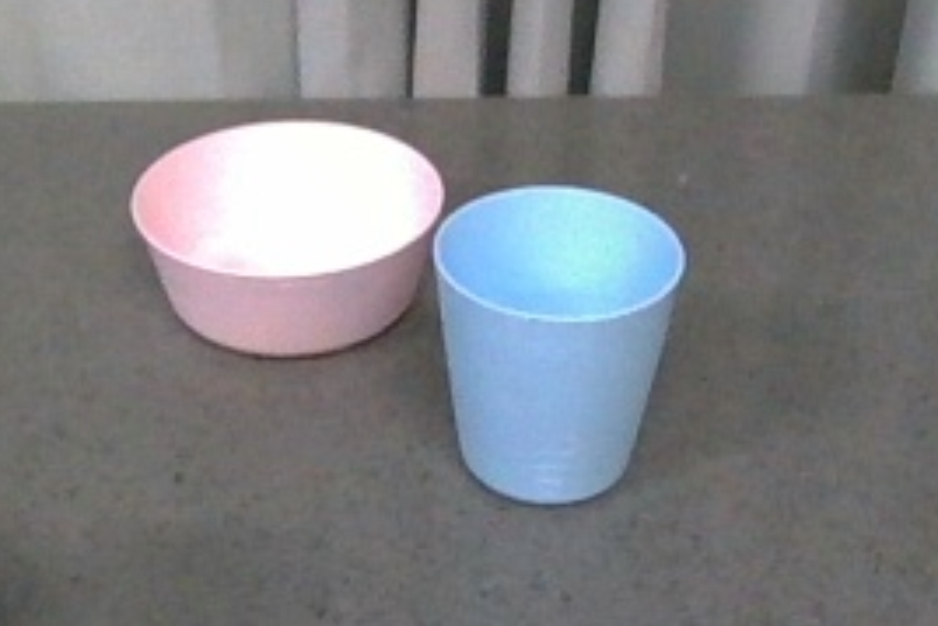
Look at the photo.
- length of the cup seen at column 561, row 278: 102 mm
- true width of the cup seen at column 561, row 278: 65 mm
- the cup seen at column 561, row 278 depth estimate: 465 mm
